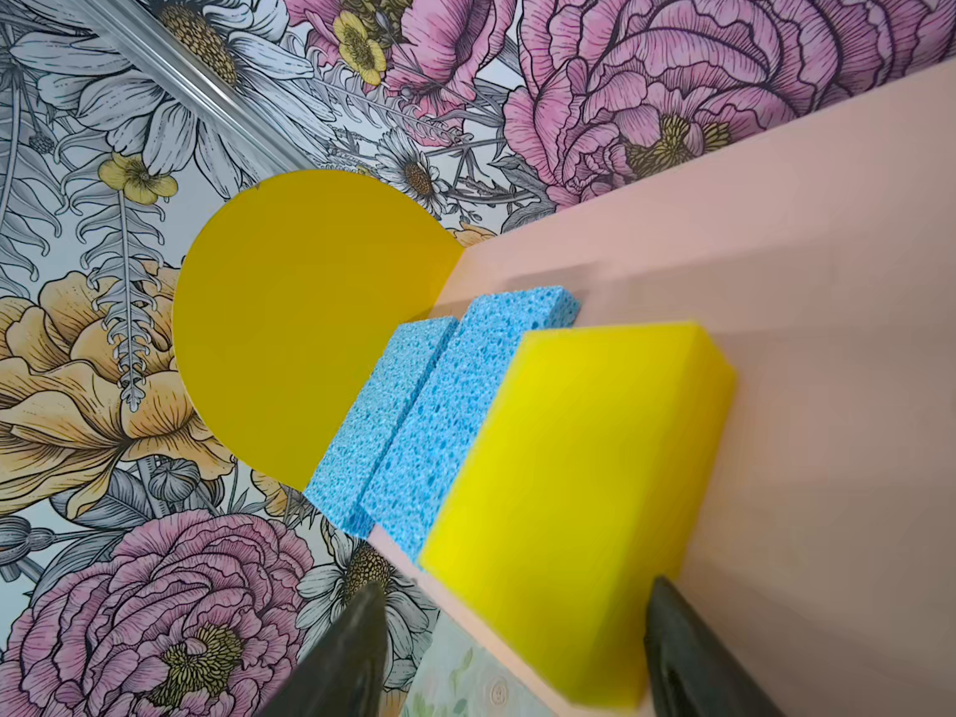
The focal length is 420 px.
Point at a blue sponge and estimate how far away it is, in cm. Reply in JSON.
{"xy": [366, 432], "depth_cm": 24.4}
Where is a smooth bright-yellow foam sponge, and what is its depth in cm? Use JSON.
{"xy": [571, 506], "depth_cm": 10.6}
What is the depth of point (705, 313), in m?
0.14
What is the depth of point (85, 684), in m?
0.48
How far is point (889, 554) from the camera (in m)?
0.08
